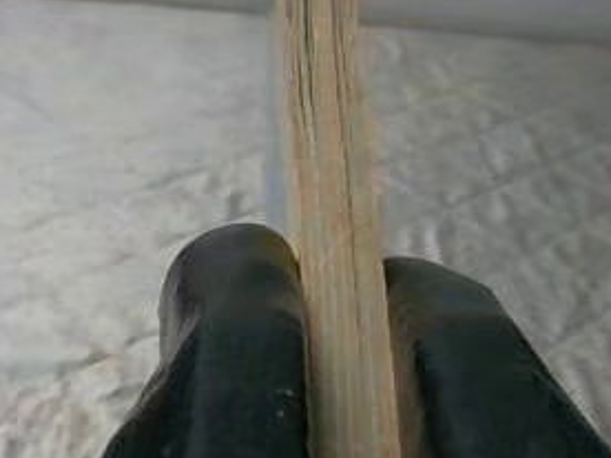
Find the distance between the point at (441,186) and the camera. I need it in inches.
36.5 in
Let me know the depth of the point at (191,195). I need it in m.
0.863 m
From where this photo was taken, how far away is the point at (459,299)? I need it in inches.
3.3 in
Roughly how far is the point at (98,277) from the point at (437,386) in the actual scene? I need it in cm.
69.3 cm
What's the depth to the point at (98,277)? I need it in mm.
740 mm
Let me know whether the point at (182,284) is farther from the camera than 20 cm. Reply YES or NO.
NO
